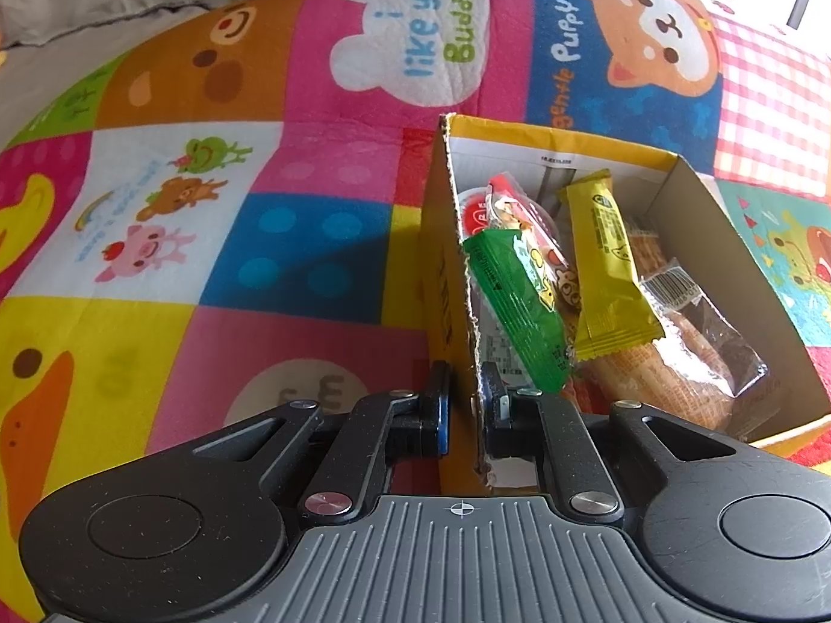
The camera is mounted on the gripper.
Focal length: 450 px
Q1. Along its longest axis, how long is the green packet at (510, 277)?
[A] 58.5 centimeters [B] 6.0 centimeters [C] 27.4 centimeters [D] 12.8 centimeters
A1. [B]

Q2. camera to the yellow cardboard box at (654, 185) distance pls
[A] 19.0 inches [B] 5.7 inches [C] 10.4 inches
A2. [C]

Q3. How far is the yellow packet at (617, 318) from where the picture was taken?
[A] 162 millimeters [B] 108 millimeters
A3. [A]

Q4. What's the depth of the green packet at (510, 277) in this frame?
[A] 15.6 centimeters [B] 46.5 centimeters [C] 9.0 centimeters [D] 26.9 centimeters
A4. [A]

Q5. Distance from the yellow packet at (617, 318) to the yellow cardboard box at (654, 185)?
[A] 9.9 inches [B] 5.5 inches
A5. [B]

